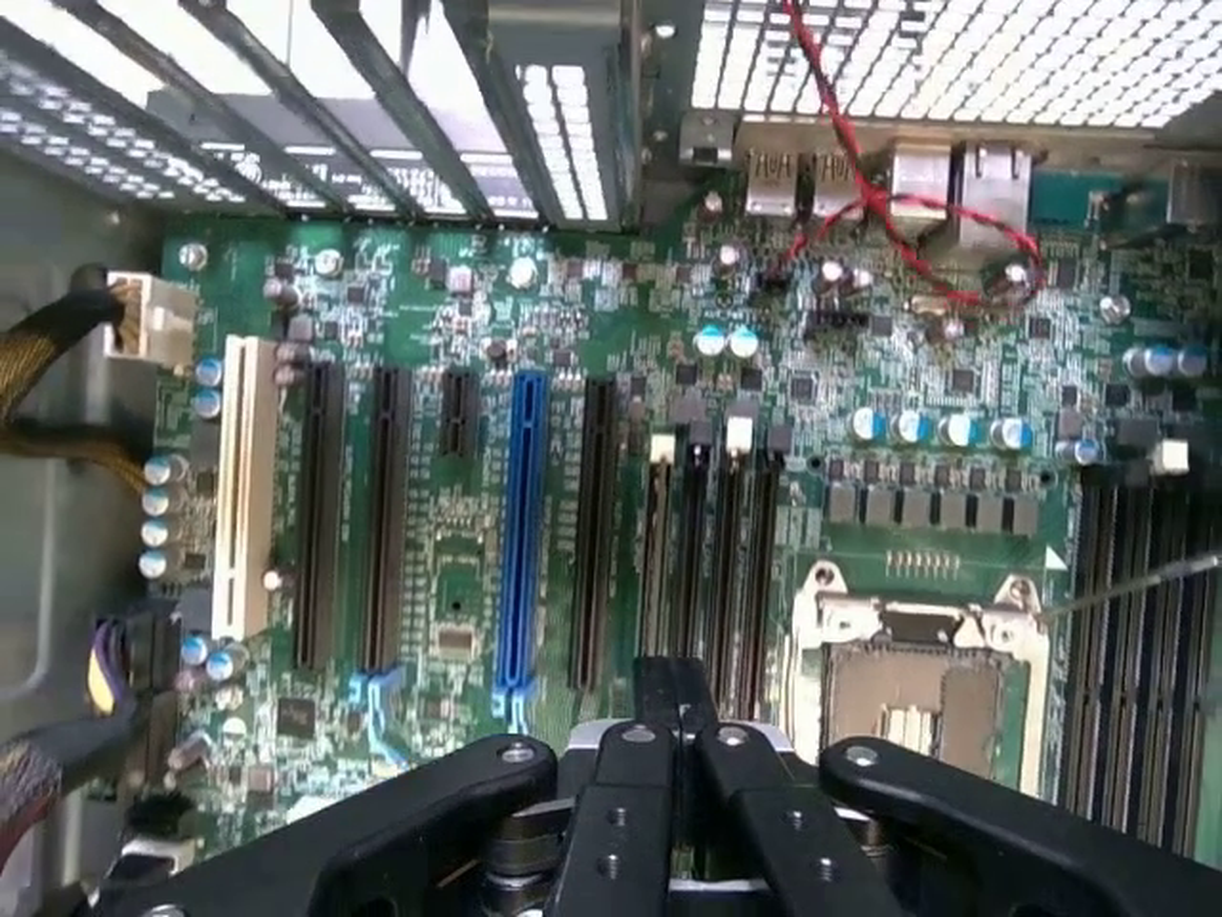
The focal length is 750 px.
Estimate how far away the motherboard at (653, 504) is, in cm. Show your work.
Actual span ≈ 29.0 cm
Endpoints: (146, 538), (1184, 470)
Span in pixels = √((1184 - 146)² + (538 - 470)²) = 1040 px
Distance from the camera = focal length × actual span / span in pixels = 750 × 29.0 / 1040 = 20.9 cm
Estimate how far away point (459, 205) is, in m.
0.21
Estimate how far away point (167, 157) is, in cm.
18.1
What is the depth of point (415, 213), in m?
0.22
